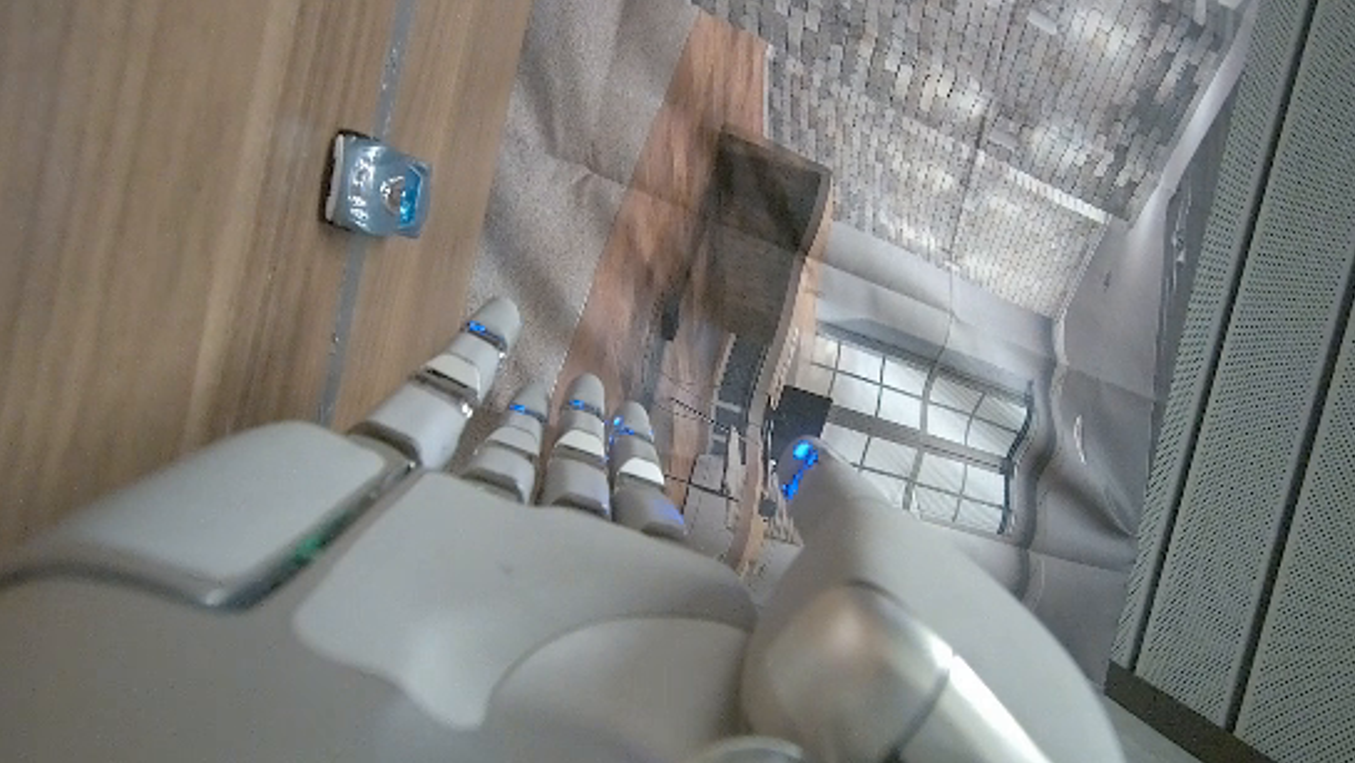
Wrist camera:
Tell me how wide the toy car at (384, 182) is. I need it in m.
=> 0.030 m.
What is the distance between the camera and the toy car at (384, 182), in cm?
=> 20.0 cm.
